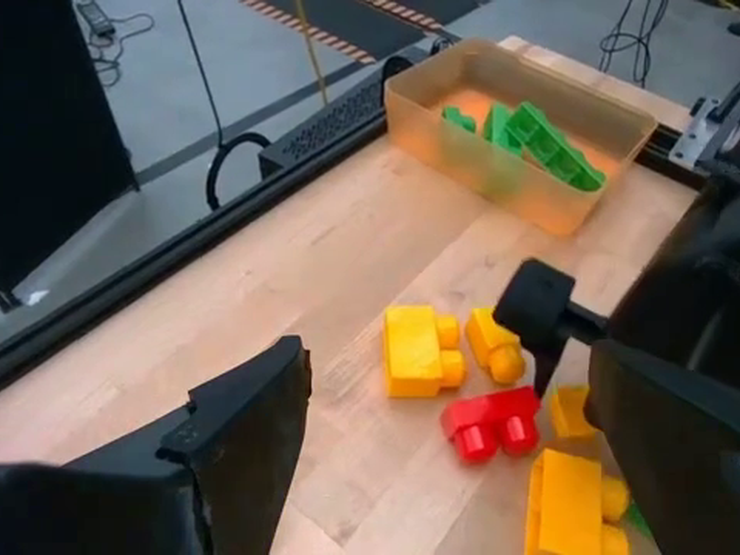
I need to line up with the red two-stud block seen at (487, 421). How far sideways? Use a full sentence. The left/right gap between the gripper fingers and the red two-stud block seen at (487, 421) measures 49 millimeters to the right.
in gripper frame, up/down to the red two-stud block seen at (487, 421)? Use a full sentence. Seen from the wrist camera, the red two-stud block seen at (487, 421) sits off the gripper axis vertically, at 153 millimeters down.
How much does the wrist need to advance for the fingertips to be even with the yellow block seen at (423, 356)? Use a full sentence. Moving straight along its axis, the tool tip reaches the level of the yellow block seen at (423, 356) after 228 millimeters.
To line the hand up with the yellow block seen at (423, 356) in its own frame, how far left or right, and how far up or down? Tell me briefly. Go 4 millimeters to the right and 120 millimeters down.
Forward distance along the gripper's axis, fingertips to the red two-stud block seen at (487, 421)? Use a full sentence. Measured along the approach axis, the fingertips are short of the red two-stud block seen at (487, 421) by 196 millimeters.
